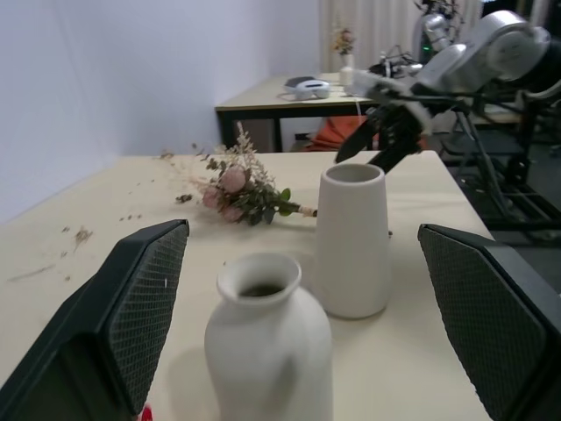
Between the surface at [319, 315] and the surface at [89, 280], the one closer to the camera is the surface at [89, 280].
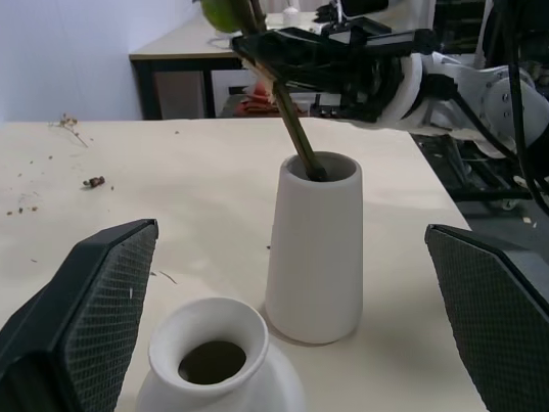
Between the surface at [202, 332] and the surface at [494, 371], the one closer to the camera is the surface at [494, 371].
